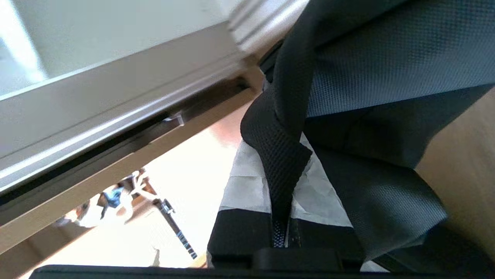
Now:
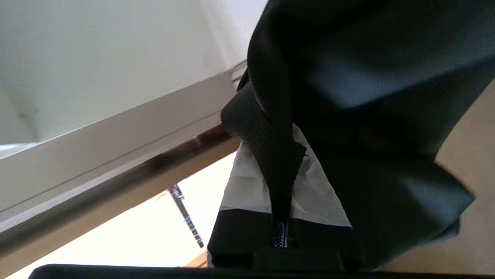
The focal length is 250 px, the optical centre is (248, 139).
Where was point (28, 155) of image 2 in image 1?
[41, 89]
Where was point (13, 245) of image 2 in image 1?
[21, 206]
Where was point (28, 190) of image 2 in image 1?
[42, 126]
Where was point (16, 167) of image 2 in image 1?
[29, 101]
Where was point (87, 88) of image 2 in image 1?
[96, 24]
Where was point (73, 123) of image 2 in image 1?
[84, 57]
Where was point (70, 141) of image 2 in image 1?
[82, 77]
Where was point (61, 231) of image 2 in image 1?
[72, 189]
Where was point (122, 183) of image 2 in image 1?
[129, 141]
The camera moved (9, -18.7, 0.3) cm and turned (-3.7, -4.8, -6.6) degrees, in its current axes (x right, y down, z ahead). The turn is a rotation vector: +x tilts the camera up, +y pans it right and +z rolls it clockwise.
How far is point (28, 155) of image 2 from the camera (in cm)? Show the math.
Same point in image 1: (41, 89)
Lens distortion: small
Corrected for the turn = (41, 89) rotated by (3.7, 4.8, 6.6) degrees = (78, 54)
Disparity in y = 54 − 155 = -101 px
Pixels from centre = 54 − 139 = -85 px
Depth = (focal length × move down − pixels from centre × move ahead) ÷ disparity = (250 × (-18.7) − (-85) × 0.3) ÷ (-101) = (-4675 − (-25.5)) ÷ (-101) = -4649.5 ÷ (-101) = 46.0 cm
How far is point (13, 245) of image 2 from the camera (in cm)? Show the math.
Same point in image 1: (21, 206)
Lens distortion: small
Corrected for the turn = (21, 206) rotated by (3.7, 4.8, 6.6) degrees = (54, 162)
Disparity in y = 162 − 245 = -83 px
Pixels from centre = 162 − 139 = 23 px
Depth = (focal length × move down − pixels from centre × move ahead) ÷ disparity = (250 × (-18.7) − 23 × 0.3) ÷ (-83) = (-4675 − 6.9) ÷ (-83) = -4681.9 ÷ (-83) = 56.4 cm
